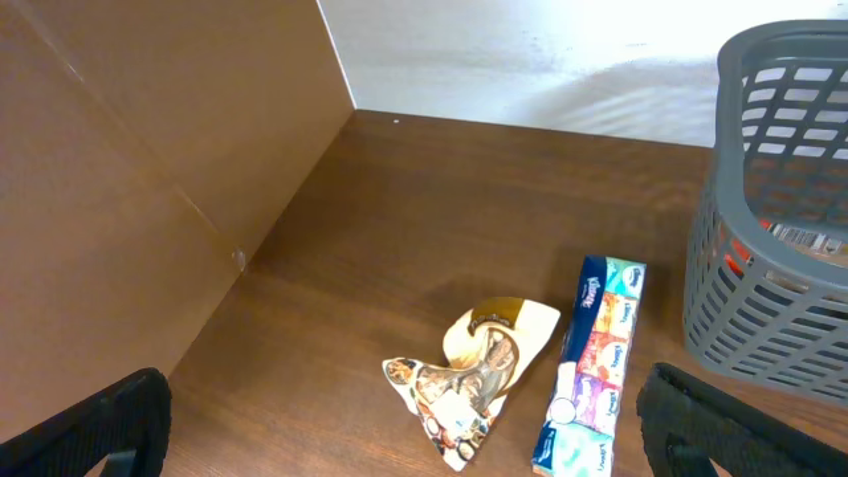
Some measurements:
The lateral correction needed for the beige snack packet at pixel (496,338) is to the right.
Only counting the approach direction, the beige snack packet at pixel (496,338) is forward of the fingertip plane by 0.342 metres.
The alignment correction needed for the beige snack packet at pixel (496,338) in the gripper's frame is 0.085 metres to the right and 0.262 metres down.
